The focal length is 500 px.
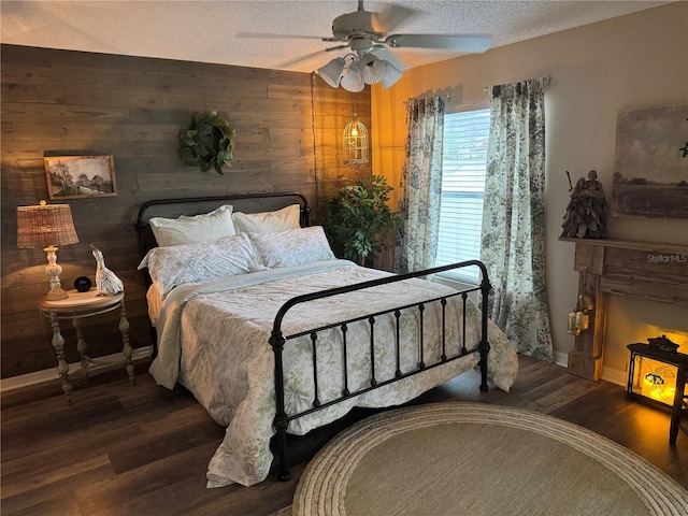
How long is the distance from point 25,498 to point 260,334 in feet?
4.46

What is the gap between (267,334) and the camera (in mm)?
2617

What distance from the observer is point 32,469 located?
266 cm

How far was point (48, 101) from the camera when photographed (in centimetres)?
357

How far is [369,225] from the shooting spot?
15.2ft

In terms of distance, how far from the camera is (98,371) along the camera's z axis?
3736mm

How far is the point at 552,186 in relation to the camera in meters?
3.73

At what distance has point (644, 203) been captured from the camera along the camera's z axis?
3158 mm

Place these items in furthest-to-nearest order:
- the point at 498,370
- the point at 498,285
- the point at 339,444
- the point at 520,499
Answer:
the point at 498,285
the point at 498,370
the point at 339,444
the point at 520,499

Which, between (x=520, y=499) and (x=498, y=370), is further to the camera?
(x=498, y=370)

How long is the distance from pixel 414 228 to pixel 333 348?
240cm

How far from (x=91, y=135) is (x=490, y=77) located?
3157 millimetres

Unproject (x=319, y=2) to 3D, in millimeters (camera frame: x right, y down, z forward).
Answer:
(-133, -1400, 2740)

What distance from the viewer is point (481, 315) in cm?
336

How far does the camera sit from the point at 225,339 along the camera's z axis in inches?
113

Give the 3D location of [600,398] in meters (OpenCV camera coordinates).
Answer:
(1.67, 0.91, 3.26)

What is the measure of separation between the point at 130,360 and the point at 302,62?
2803 millimetres

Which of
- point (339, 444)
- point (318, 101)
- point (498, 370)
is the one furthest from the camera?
point (318, 101)

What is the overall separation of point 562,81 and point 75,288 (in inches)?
152

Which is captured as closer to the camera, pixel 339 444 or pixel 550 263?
pixel 339 444

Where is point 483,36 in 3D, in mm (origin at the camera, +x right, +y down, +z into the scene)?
(713, -1138, 2561)

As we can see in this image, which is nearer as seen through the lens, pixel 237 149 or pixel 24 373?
pixel 24 373

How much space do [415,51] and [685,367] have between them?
294cm
